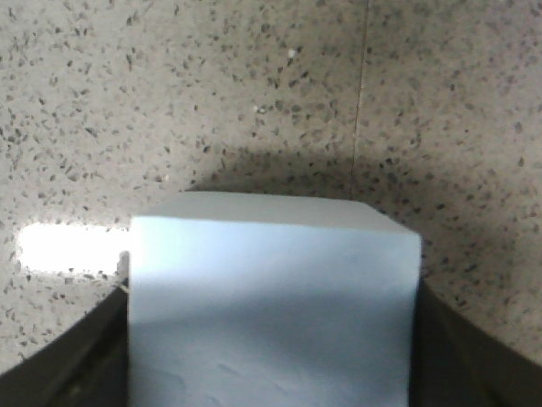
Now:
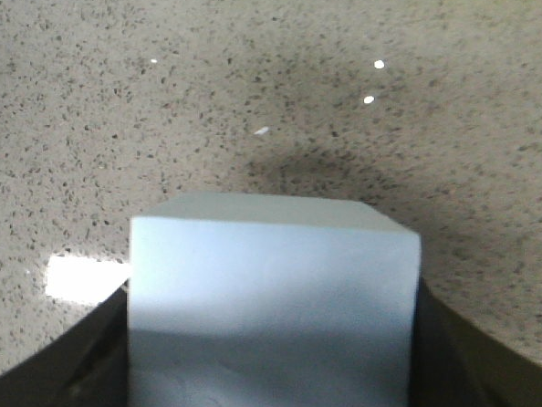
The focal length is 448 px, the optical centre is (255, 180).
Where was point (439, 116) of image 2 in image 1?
[141, 70]
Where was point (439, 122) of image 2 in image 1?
[142, 80]
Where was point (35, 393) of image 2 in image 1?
on the gripper
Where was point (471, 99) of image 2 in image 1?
[185, 42]
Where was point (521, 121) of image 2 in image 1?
[258, 72]
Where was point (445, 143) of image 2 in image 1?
[153, 110]
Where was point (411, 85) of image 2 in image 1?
[97, 26]
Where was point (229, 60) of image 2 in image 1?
out of view
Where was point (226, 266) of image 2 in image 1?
moved
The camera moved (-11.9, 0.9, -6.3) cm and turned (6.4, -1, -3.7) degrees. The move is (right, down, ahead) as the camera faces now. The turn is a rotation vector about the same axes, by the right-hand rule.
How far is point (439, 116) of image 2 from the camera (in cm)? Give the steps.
In image 1: (141, 70)
Lens distortion: small
With the camera's turn undone = (141, 70) rotated by (-6.4, 1, 3.7) degrees = (157, 116)
Shift in x = 157 - 439 = -282 px
Pixels from centre = 157 - 255 = -98 px
Depth = (focal length * move right - pixels from centre * move ahead) / shift = (448 * (-11.9) - (-98) * (-6.3)) / (-282) = (-5331.2 - 617.4) / (-282) = -5948.6 / (-282) = 21.1 cm
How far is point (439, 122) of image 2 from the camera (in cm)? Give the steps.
In image 1: (142, 80)
Lens distortion: small
With the camera's turn undone = (142, 80) rotated by (-6.4, 1, 3.7) degrees = (157, 125)
Shift in x = 157 - 439 = -282 px
Pixels from centre = 157 - 255 = -98 px
Depth = (focal length * move right - pixels from centre * move ahead) / shift = (448 * (-11.9) - (-98) * (-6.3)) / (-282) = (-5331.2 - 617.4) / (-282) = -5948.6 / (-282) = 21.1 cm
